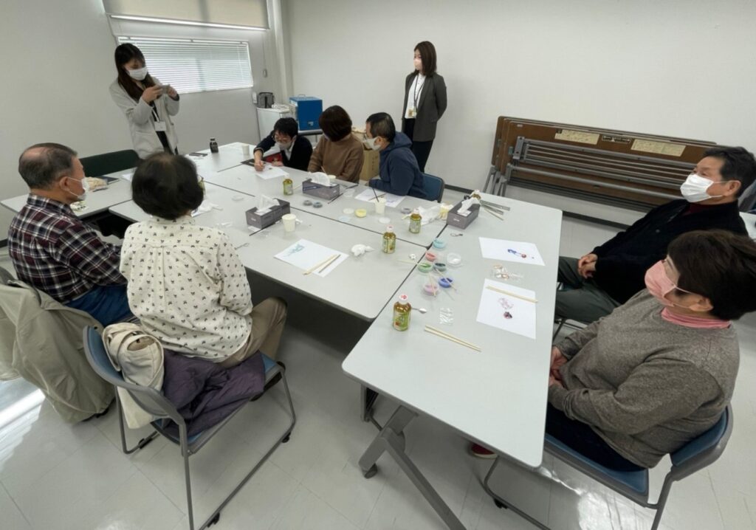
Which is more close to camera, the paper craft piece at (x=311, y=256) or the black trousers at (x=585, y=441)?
the black trousers

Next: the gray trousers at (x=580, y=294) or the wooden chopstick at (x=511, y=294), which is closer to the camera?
the wooden chopstick

